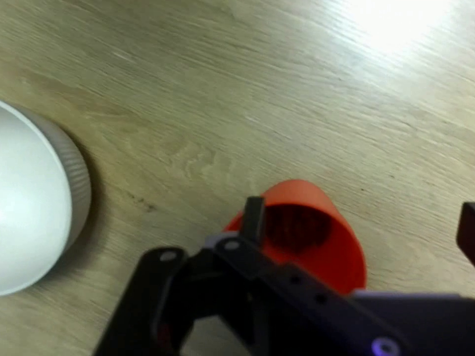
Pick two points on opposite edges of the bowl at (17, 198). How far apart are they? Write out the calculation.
True size ≈ 12.6 cm
Edges: (29, 111), (29, 286)
Size in pixels = 286 - 111 = 175 px
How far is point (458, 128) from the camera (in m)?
0.281
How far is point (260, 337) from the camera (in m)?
0.100
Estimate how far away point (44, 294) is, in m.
0.332
